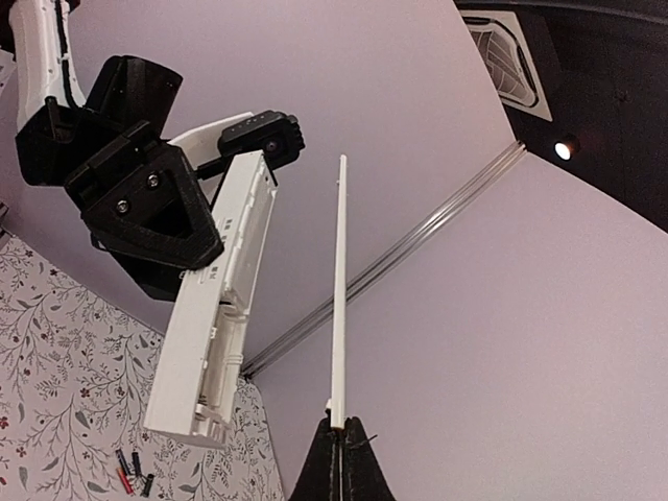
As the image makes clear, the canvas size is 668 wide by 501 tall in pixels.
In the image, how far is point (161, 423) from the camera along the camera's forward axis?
0.097 m

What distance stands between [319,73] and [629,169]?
2885 millimetres

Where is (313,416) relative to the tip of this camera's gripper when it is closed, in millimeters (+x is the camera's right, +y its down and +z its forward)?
(-50, 326, 644)

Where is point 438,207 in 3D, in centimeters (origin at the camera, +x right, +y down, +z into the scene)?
(25.2, -10.0, 84.1)

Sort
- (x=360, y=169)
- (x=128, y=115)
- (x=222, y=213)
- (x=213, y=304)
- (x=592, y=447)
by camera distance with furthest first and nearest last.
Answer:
(x=360, y=169) → (x=592, y=447) → (x=128, y=115) → (x=222, y=213) → (x=213, y=304)

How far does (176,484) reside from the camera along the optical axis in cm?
46.1

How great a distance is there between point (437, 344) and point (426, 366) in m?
0.049

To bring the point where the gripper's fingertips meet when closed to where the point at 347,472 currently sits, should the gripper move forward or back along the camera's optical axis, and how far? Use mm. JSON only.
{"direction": "back", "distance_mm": 26}

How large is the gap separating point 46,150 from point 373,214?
0.661 m

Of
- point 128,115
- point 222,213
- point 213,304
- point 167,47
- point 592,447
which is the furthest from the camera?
point 167,47

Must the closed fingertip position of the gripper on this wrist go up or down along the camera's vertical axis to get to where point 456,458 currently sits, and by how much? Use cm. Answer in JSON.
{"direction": "down", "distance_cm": 30.7}

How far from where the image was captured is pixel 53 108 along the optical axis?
8.71 inches

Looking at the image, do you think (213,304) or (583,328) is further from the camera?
(583,328)

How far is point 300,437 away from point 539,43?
2733 millimetres

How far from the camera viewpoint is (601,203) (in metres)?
0.598

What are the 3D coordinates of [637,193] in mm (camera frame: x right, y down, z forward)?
(2538, -459, 2223)

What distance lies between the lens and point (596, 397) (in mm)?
427

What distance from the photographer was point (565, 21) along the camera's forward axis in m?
1.695

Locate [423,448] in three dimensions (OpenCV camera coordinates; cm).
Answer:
(15.8, 36.0, 55.9)

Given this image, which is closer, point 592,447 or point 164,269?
point 164,269

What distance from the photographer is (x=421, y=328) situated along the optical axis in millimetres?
718

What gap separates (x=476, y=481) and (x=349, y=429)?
55.9 cm

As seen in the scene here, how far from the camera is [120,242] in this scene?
0.490 ft

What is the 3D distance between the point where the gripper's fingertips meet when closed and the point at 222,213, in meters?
0.108

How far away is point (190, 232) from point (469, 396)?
0.570 meters

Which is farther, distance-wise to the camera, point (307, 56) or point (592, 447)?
point (307, 56)

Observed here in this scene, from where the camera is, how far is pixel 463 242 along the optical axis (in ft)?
2.544
